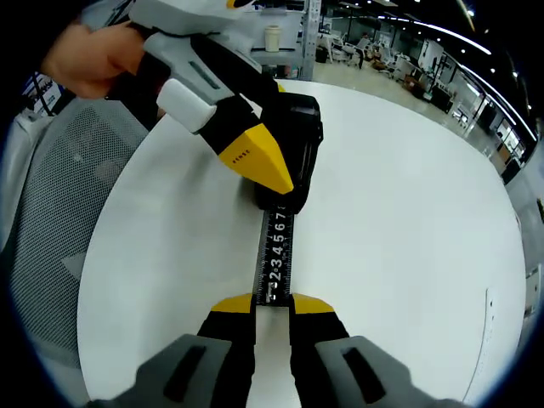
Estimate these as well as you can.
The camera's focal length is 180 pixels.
how wide the tape measure @ (273,280) is (inches)? Just the number.

0.9

